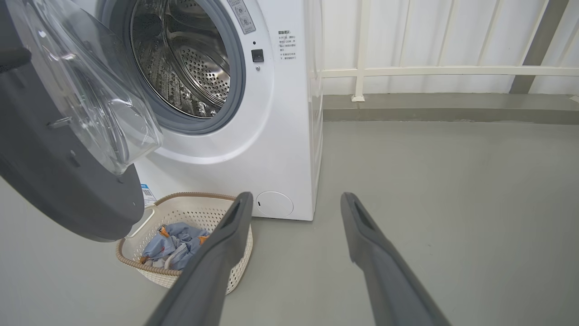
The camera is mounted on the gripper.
For the log: distance between the basket at (199, 213) and the clothes at (174, 244) (centimetres)? Number only. -> 11.5
Distance of the basket at (199, 213) from the lens (centimetres)? Number only. -> 62.8
How far from pixel (264, 279) is pixel (433, 70) (centimetres)? Number only. -> 118.0
Calculate the distance from pixel (222, 244) to pixel (349, 141). (Unit: centimetres) Number only. -> 99.7
